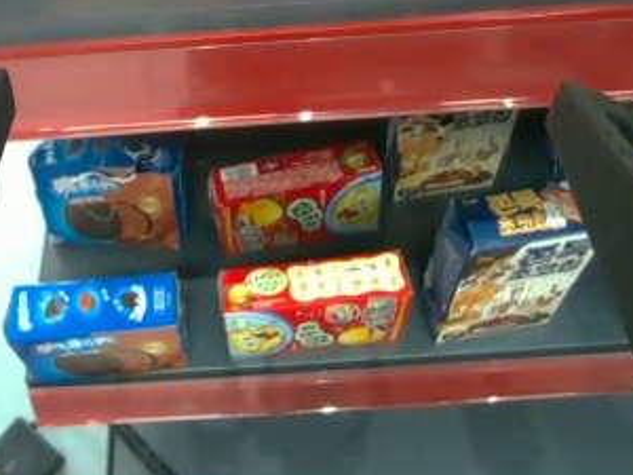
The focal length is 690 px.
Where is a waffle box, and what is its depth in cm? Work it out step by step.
Location: (317, 302)
Opposite edges: (224, 315), (413, 294)
Apparent size = √((413 - 224)² + (315 - 294)²) = 190 px
Physical size ≈ 14.2 cm
Distance from the camera = focal length × physical size / apparent size = 690 × 14.2 / 190 = 51.6 cm
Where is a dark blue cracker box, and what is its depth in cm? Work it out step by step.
Location: (96, 328)
Opposite edges: (7, 337), (180, 321)
Apparent size = √((180 - 7)² + (337 - 321)²) = 174 px
Physical size ≈ 12.8 cm
Distance from the camera = focal length × physical size / apparent size = 690 × 12.8 / 174 = 50.8 cm
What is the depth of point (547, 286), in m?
0.513
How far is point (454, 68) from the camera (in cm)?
26.7
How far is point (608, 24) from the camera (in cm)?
25.9
